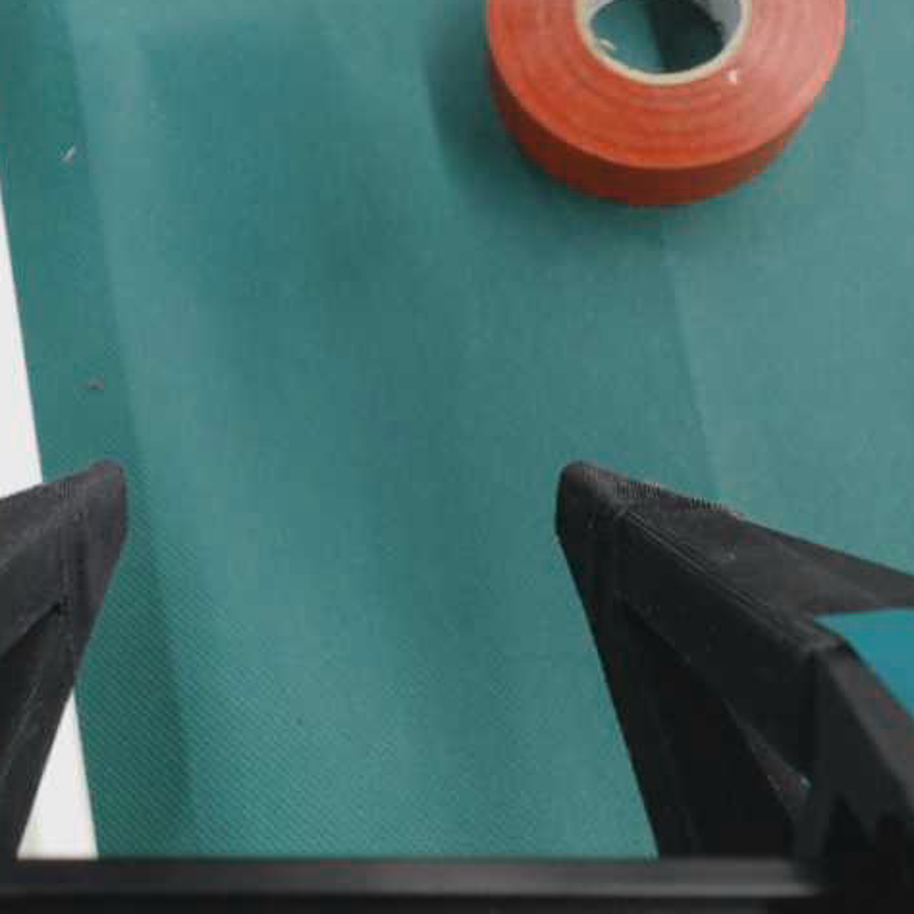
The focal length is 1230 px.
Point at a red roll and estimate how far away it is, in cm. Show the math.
Pixel: (670, 134)
Opposite edges: (496, 97), (816, 97)
Size in the image = 816 - 496 = 320 px
Real size ≈ 6.4 cm
Distance from the camera = focal length * real size / size in the image = 1230 * 6.4 / 320 = 24.6 cm
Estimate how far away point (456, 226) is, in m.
0.27
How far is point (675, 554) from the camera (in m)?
0.12
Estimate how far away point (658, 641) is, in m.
0.14
